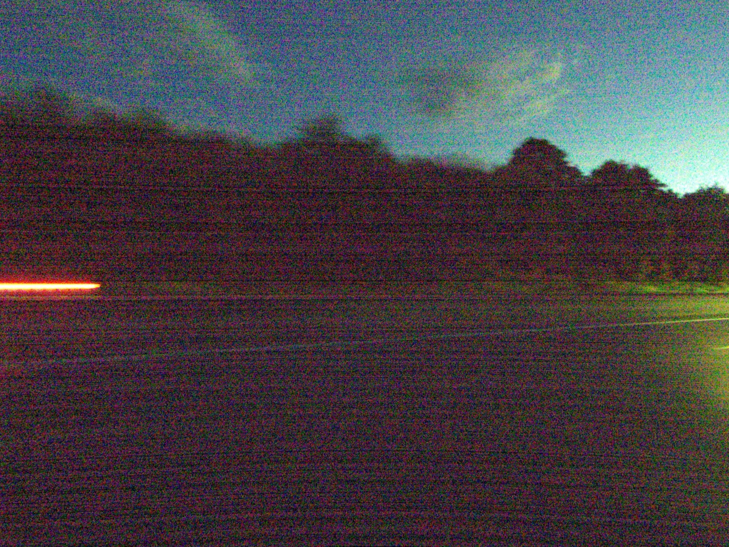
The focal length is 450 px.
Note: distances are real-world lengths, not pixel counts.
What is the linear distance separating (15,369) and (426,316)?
8.58 m

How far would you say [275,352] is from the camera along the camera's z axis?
325 inches

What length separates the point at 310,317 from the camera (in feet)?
34.2

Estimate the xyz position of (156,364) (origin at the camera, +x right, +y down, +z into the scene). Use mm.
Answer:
(-3257, 1375, 7128)

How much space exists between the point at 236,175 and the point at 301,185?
190 inches

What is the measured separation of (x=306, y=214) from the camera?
32.4 metres

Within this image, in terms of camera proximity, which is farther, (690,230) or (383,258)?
(690,230)

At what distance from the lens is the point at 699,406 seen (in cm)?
527

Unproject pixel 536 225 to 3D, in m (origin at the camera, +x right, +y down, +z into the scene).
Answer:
(16.29, -4.39, 42.10)

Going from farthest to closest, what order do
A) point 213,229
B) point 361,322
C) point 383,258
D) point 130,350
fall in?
point 383,258
point 213,229
point 361,322
point 130,350

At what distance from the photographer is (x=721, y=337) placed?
1158cm

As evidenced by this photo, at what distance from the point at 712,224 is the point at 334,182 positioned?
52362 millimetres

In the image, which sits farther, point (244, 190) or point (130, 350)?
point (244, 190)

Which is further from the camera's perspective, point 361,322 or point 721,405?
point 361,322

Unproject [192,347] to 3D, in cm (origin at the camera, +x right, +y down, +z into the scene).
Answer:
(-331, 136, 876)

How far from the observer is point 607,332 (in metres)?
11.8

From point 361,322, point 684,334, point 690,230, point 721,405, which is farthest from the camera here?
point 690,230

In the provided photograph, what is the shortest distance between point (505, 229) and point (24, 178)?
3728cm

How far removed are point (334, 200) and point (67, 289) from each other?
2124 cm

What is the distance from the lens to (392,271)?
38.4 m

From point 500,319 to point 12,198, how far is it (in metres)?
31.7

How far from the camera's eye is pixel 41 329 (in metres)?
8.01

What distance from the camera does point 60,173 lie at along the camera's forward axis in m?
30.3
